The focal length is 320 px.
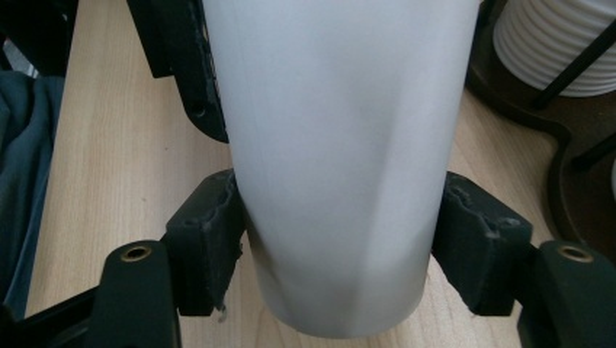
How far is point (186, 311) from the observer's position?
0.070 m

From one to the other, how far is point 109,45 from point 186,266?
241 millimetres

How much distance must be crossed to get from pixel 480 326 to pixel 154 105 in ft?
0.736

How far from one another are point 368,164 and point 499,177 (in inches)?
5.51

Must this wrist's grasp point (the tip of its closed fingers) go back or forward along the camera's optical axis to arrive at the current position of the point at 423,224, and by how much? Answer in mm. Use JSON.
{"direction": "back", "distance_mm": 38}

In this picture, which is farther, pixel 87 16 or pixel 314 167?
pixel 87 16

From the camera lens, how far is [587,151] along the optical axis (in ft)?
0.486

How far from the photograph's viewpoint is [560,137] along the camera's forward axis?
16.9 centimetres

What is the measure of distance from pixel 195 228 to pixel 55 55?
388mm

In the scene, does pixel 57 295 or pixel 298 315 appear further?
pixel 57 295

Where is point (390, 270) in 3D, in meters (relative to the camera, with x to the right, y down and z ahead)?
(0.020, 0.023, 0.076)

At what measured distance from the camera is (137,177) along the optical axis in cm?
18.9

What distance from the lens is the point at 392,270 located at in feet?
0.250

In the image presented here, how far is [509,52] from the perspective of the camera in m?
0.173

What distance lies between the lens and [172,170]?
7.44 inches

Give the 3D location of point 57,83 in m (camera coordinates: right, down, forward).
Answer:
(-0.215, -0.078, 0.269)

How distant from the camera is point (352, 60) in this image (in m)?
0.052

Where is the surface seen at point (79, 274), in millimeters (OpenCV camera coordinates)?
(-123, 54, 168)

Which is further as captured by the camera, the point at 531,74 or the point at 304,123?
the point at 531,74

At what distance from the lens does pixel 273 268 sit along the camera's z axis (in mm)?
82

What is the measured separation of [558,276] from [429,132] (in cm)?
3.4

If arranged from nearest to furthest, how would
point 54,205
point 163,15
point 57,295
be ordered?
point 163,15 < point 57,295 < point 54,205

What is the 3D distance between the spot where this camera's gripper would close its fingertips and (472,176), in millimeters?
98

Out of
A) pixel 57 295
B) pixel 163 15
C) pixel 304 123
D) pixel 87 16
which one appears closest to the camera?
pixel 304 123

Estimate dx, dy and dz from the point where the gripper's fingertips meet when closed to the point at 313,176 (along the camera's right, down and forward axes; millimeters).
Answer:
(-8, -6, -49)

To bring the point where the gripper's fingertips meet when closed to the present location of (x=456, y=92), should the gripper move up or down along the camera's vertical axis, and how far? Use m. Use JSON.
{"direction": "up", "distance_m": 0.023}

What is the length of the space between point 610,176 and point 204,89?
7.33 inches
